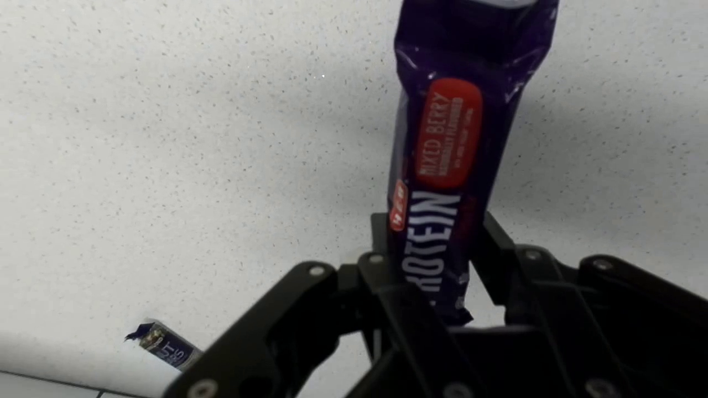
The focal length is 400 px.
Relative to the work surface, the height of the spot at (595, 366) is 11.3 inches.
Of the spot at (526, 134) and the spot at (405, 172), the spot at (405, 172) is higher.
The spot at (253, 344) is 10.9 inches above the work surface.
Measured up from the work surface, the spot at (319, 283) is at 9.9 inches.
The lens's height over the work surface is 13.3 inches.
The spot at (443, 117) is 8.8 inches above the work surface.
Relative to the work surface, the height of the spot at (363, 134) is 0.0 inches.
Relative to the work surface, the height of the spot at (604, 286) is 9.7 inches.
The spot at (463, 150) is 8.8 inches above the work surface.
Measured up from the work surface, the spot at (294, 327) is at 10.5 inches.
